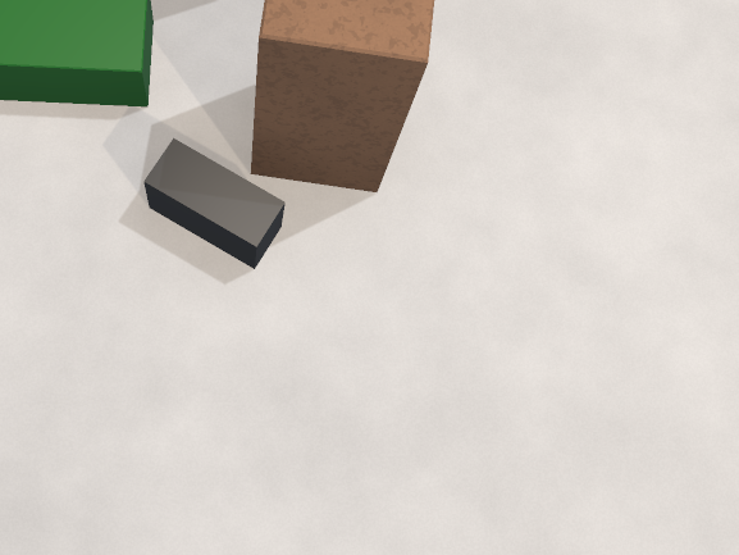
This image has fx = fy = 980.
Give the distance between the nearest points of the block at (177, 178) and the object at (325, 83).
Approx. 1.1 centimetres
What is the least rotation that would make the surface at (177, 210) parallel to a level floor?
Approx. 90 deg
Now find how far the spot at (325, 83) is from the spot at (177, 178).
Approx. 6.8 centimetres
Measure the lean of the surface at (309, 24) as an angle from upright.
Approx. 90 deg
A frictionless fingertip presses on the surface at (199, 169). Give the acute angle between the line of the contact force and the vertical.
Approx. 0 deg
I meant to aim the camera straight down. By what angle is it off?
Approx. 19 deg
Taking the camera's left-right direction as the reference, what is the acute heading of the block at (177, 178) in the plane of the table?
Approx. 29 deg
